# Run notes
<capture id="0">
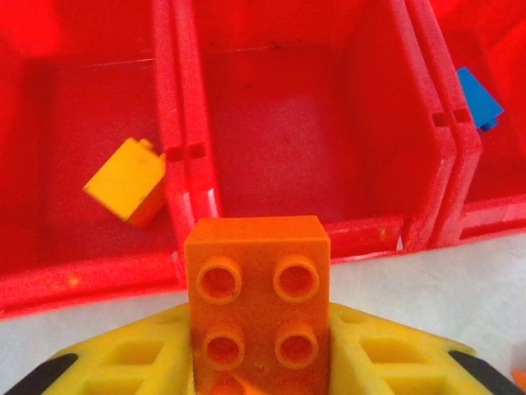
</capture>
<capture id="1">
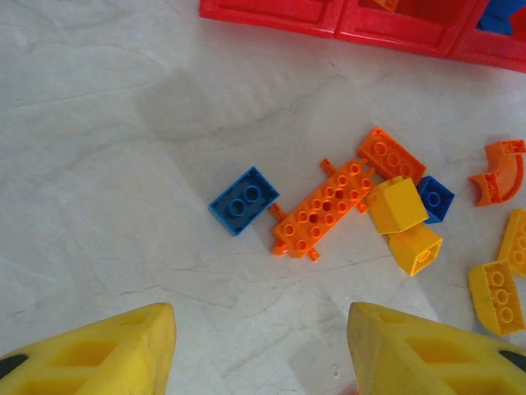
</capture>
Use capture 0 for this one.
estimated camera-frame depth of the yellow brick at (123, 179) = 7.0 inches.
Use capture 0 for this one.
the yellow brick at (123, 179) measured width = 1.6 inches.
